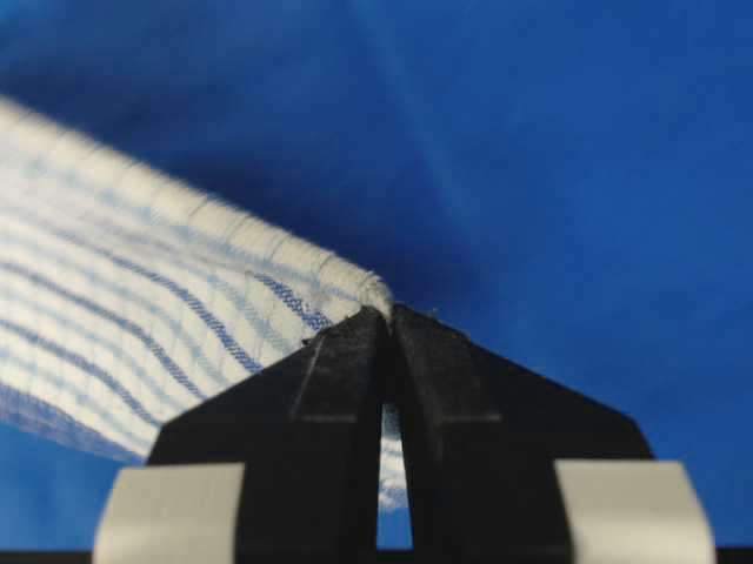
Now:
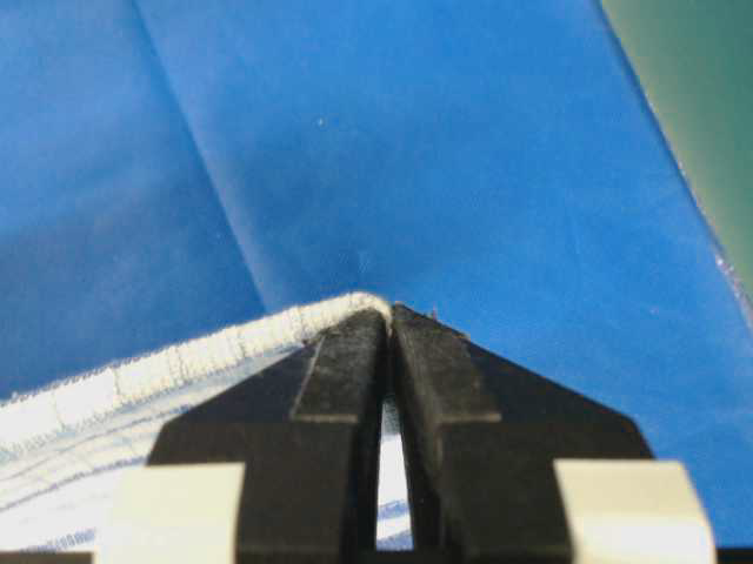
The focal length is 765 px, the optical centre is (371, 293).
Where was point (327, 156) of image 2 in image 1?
[472, 45]
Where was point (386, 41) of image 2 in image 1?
out of view
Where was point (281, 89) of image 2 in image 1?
out of view
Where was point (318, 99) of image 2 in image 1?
out of view
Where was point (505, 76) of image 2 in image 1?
out of view
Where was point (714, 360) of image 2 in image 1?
out of view
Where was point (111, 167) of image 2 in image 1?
[288, 62]
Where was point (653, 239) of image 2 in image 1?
out of view
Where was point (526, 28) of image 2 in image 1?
out of view
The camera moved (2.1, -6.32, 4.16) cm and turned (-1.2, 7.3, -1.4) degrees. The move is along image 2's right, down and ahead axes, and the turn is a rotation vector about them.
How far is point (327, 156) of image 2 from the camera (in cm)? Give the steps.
Same point in image 1: (472, 45)
Lens distortion: small
With the camera's turn undone = (472, 45) rotated by (1.2, -7.3, 1.4) degrees = (381, 31)
Shift in y = 31 - 156 = -125 px
Pixels from centre = 31 - 293 = -262 px
Depth = (focal length × move down - pixels from centre × move ahead) / shift = (765 × (-6.32) - (-262) × 4.16) / (-125) = (-4834.8 - (-1089.92)) / (-125) = -3744.88 / (-125) = 30.0 cm
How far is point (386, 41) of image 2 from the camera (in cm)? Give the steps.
Same point in image 1: out of view, so can't triangulate
Depth ≈ 31.2 cm
